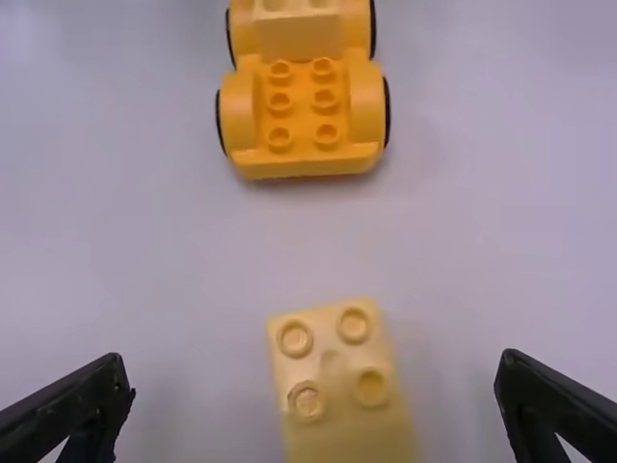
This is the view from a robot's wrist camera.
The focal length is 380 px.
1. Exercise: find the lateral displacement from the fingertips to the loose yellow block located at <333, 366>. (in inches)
right 0.2 inches
